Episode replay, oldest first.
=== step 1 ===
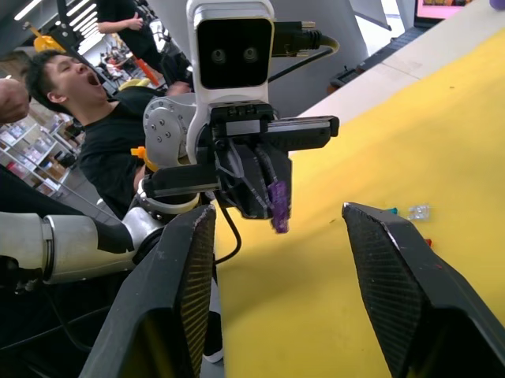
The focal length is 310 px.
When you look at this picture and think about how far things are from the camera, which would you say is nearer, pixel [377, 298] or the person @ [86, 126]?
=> Pixel [377, 298].
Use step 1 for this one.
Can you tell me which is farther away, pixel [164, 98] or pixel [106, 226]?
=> Pixel [106, 226].
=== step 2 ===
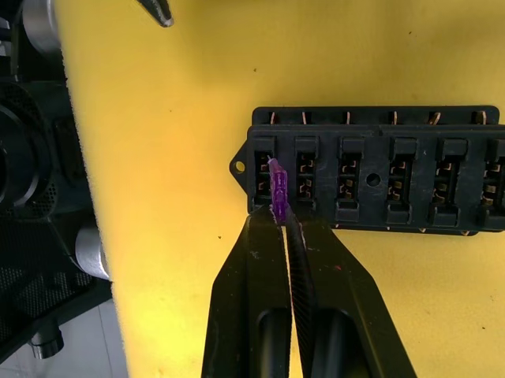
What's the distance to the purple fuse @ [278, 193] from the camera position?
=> 9.7 cm.
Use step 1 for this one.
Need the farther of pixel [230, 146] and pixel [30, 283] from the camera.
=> Pixel [30, 283].
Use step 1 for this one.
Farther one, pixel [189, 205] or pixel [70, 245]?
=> Pixel [189, 205].
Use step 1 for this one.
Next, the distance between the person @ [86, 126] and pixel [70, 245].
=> 81.4 cm.
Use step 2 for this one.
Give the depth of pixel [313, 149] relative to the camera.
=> 10.1 cm.
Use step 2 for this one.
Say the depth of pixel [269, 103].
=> 12.3 cm.
